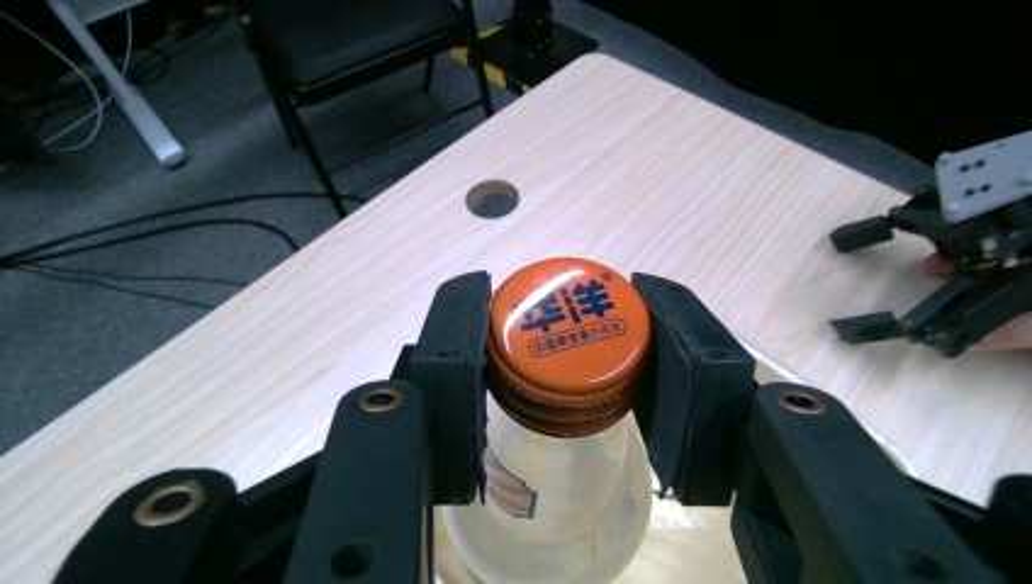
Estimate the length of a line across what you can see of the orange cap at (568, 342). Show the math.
True size ~ 3.3 cm
Opposite edges: (568, 259), (568, 434)
Size in the image = 434 - 259 = 175 px
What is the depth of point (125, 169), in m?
1.48
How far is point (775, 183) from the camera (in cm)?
48.2
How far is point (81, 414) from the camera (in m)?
0.39
